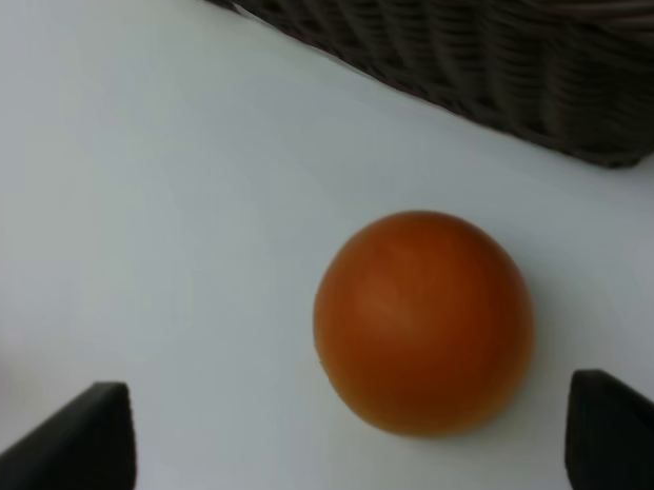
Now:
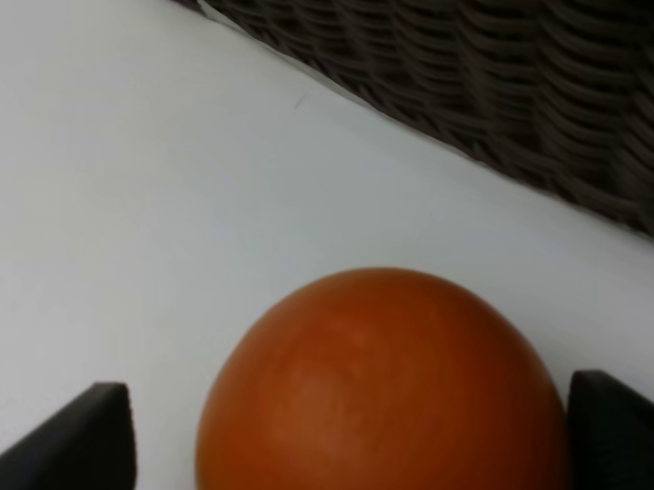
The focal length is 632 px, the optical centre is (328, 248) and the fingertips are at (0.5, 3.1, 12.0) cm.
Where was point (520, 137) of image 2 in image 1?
[483, 99]
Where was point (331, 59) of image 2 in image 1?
[344, 48]
